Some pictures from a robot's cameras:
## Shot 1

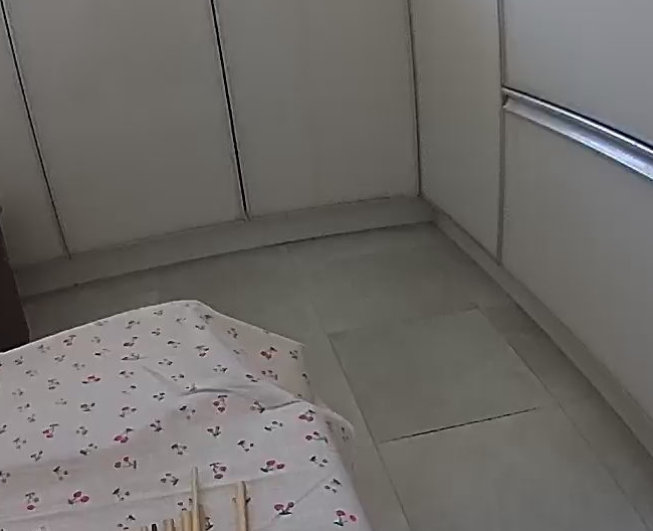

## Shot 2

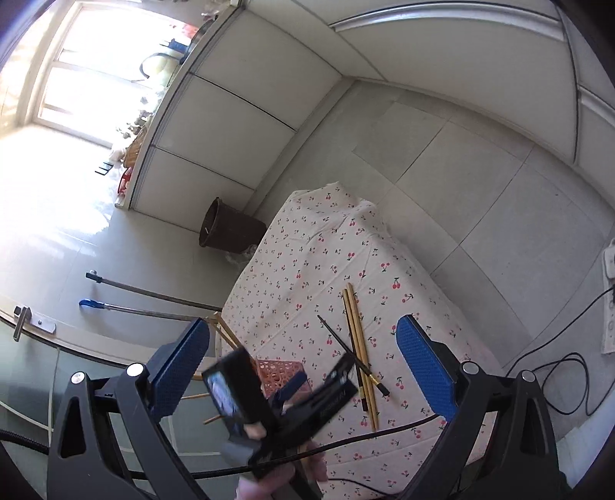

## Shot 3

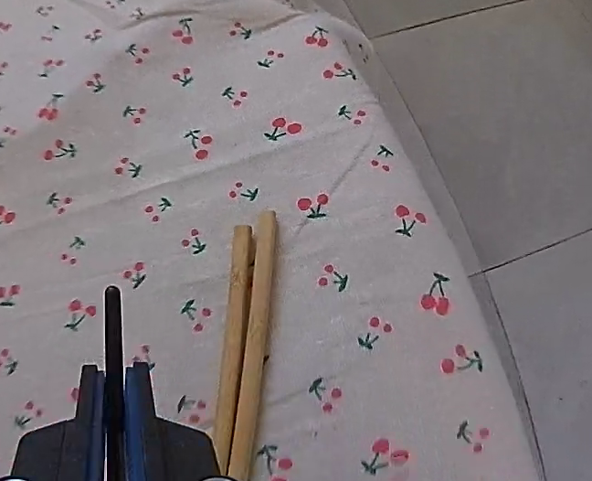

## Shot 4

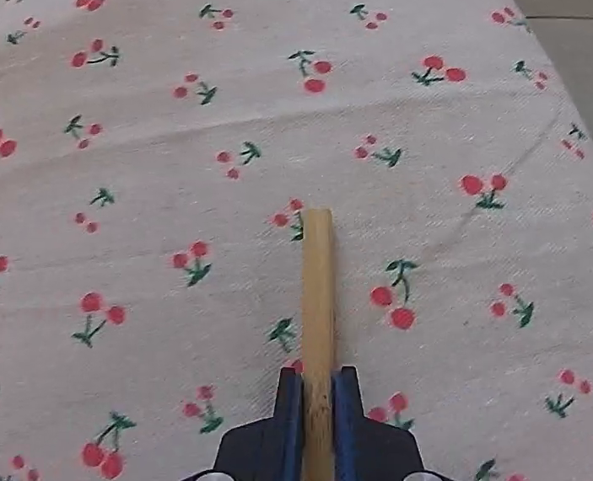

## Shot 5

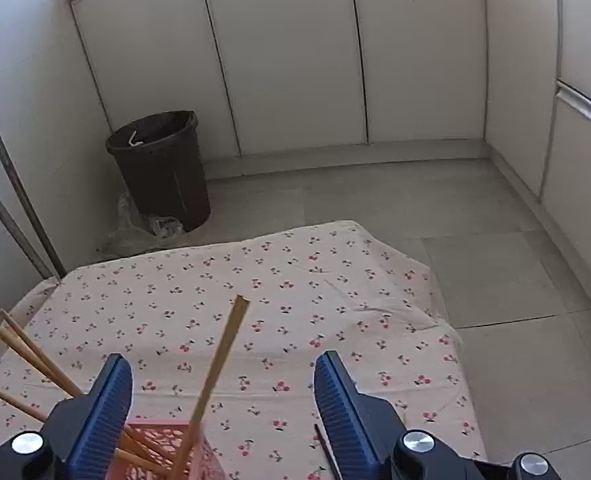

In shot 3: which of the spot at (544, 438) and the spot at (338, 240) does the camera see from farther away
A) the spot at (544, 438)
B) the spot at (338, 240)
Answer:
A)
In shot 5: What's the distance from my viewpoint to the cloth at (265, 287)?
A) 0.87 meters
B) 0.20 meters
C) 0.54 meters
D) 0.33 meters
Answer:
C)
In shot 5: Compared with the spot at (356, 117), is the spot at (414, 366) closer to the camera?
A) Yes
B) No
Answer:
A)
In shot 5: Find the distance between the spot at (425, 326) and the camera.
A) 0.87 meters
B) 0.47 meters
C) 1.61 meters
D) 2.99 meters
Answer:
B)
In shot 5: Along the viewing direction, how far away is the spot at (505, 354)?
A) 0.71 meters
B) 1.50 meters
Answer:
A)
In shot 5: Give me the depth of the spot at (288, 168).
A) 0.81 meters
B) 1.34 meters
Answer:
B)
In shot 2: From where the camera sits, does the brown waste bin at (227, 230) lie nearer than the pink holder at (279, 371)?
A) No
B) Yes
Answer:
A)
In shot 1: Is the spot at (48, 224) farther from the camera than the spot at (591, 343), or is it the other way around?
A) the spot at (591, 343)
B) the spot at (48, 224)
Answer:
B)
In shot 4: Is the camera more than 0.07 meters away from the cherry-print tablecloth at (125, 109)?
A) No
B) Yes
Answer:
B)
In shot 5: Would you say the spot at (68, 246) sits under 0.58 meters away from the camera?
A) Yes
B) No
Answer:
B)
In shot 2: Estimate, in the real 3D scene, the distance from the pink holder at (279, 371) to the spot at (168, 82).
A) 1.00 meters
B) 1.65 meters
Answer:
B)
